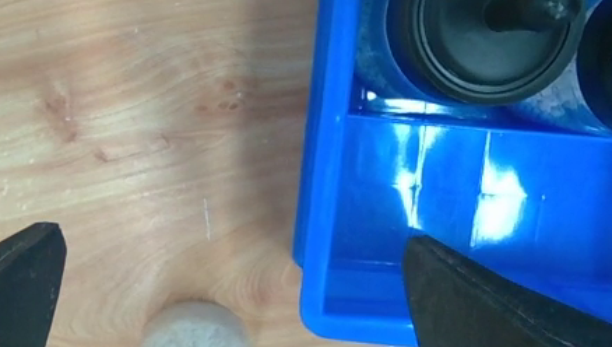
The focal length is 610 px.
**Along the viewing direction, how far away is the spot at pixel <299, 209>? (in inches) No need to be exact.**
The camera is 12 inches from the spot at pixel <299, 209>.

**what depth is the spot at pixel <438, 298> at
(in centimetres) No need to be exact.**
Somewhere near 13 centimetres.

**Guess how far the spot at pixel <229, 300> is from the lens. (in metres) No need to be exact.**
It's roughly 0.33 metres from the lens.

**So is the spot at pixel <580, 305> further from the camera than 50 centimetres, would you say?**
No.

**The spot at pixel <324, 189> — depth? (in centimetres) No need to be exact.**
Roughly 24 centimetres from the viewpoint.

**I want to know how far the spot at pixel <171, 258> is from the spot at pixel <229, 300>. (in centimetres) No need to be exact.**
Roughly 4 centimetres.

